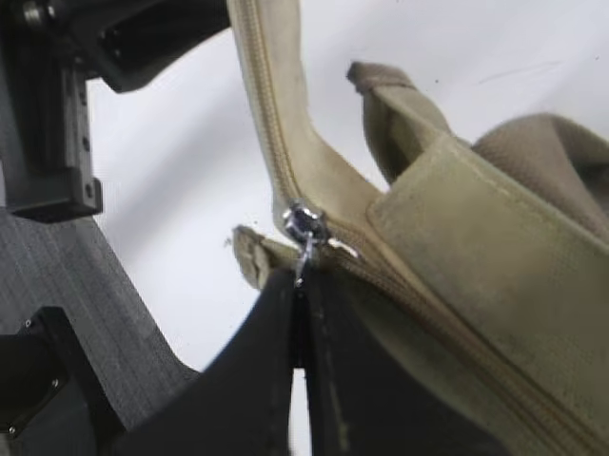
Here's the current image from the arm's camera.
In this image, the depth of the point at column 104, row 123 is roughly 512 millimetres.
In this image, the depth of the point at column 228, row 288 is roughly 408 millimetres.
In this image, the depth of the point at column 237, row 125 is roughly 424 millimetres.
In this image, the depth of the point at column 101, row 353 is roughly 1428 millimetres.
